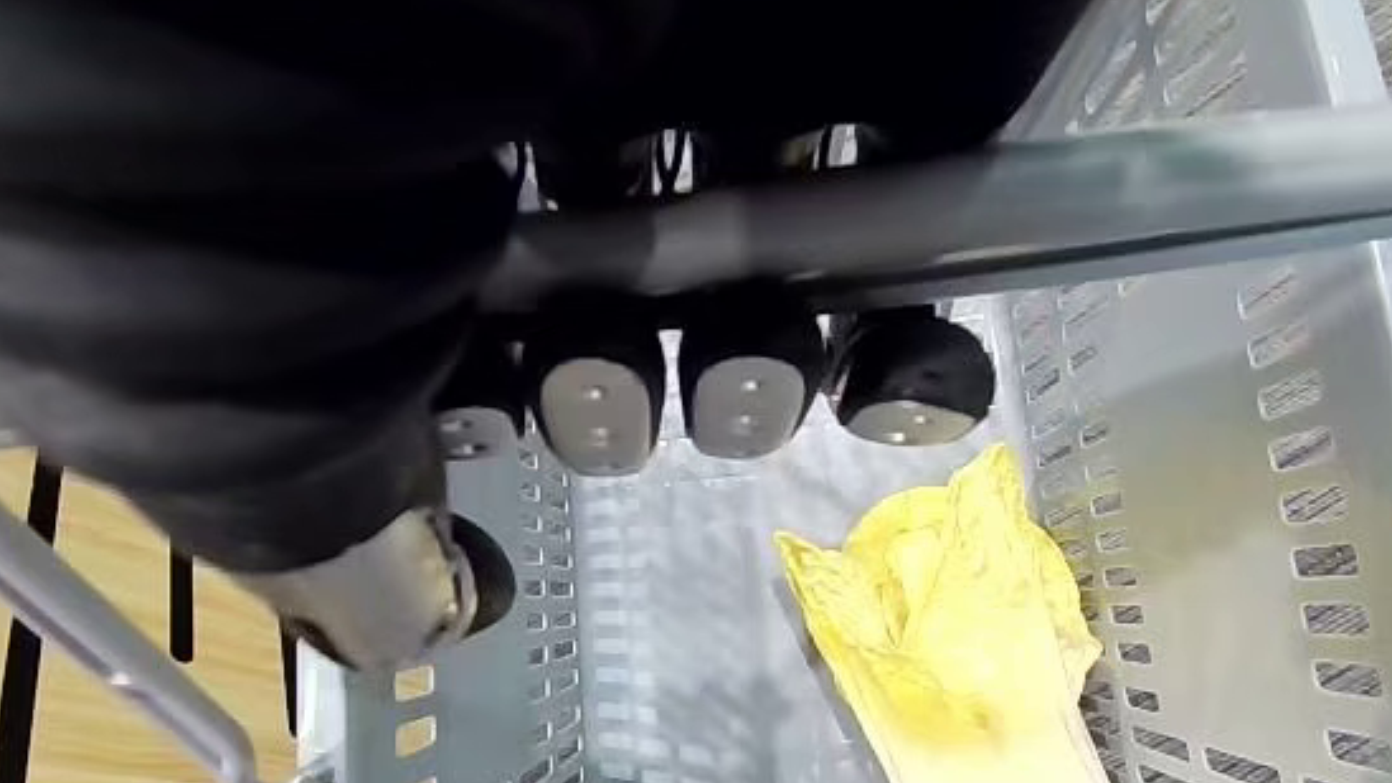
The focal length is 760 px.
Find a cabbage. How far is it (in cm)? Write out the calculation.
Position in the image: (985, 700)
Edges: (882, 767), (1084, 686)
Span in the image = sqrt((1084 - 882)^2 + (767 - 686)^2) = 218 px
True span ≈ 7.4 cm
Distance from the camera = focal length * true span / span in the image = 760 * 7.4 / 218 = 25.8 cm
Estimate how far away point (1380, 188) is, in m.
0.076
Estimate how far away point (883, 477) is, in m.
0.327
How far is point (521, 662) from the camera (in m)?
0.280
